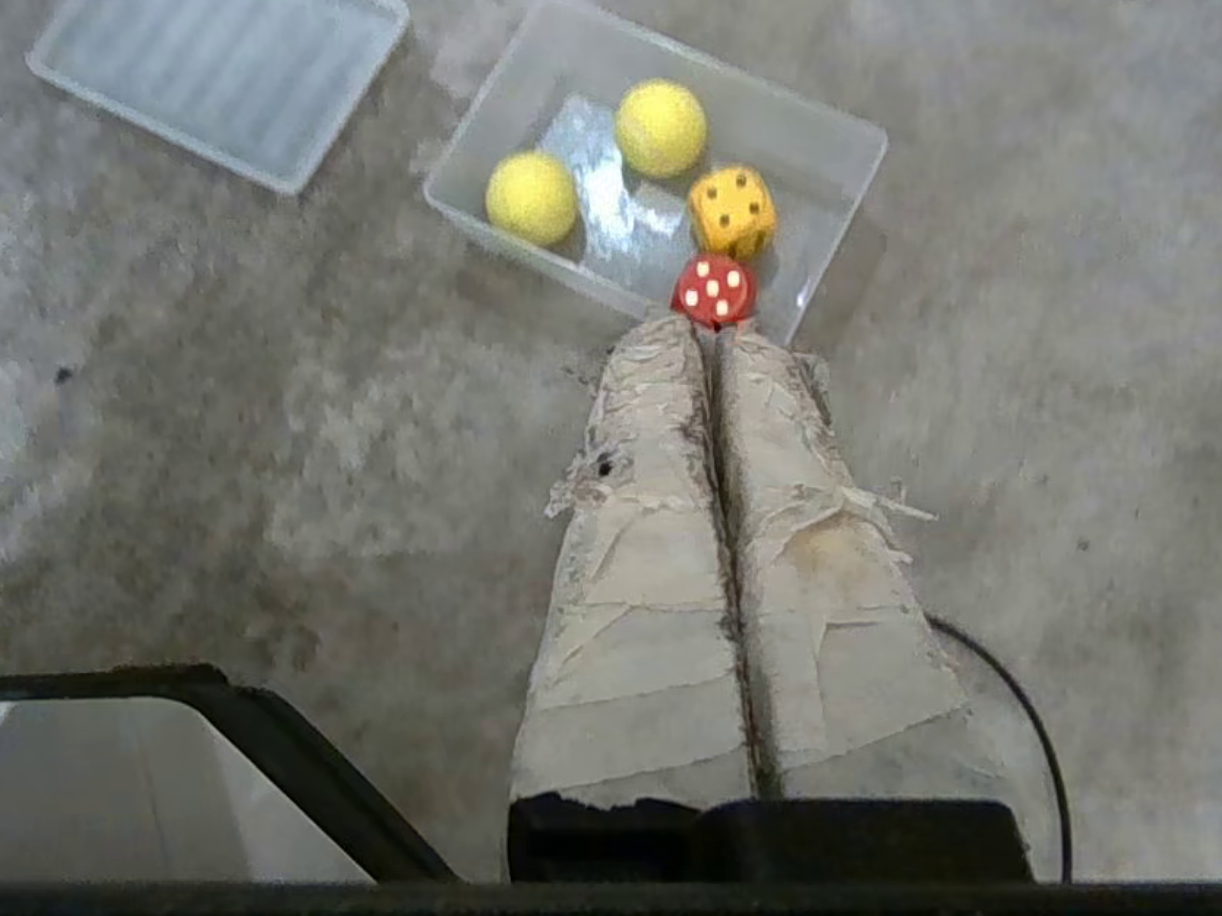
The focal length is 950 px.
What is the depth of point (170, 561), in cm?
66.4
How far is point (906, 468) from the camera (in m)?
0.639
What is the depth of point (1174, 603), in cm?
60.7
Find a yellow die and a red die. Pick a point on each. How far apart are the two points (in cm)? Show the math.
Yellow die: at (733, 211), depth ≈ 63.5 cm
Red die: at (714, 296), depth ≈ 62.0 cm
Offset in the image plane ≈ 6.1 cm
Depth offset = 63.5 − 62.0 = 1.5 cm
Straight-line distance = √(offset in the image plane² + depth offset²) = √(6.1² + 1.5²) = 6.3 cm
